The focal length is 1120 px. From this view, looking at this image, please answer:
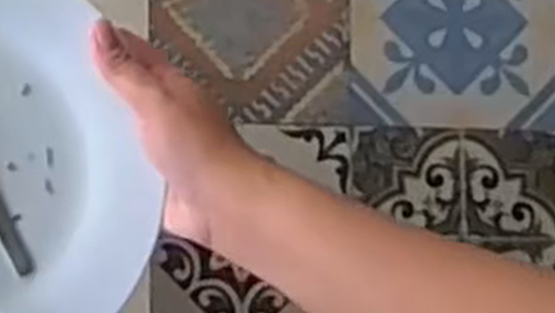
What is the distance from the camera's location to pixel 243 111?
1.492 metres

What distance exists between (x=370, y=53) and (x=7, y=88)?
1015 millimetres

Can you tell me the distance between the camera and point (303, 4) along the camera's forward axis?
153.0 centimetres

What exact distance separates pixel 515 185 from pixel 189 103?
108.4cm

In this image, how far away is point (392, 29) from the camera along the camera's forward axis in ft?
5.097

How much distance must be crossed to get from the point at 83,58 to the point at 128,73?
1.34 inches

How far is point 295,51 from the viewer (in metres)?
1.521

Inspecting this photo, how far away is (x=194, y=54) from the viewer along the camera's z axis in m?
1.473

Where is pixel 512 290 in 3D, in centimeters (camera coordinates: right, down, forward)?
(9.8, 5.7, 49.4)

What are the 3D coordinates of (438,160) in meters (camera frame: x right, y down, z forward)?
(0.214, 0.005, 1.551)

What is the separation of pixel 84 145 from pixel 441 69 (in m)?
1.040

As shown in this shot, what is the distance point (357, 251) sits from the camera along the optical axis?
1.697ft

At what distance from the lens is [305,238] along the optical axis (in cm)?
52.5

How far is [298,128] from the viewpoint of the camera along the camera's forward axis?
4.950ft

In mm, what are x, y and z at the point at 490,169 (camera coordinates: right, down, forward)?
(284, 16, 1562)

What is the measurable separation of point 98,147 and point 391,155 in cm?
98.7

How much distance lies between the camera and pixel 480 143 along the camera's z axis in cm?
156.3

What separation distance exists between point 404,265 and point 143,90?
15.2 cm
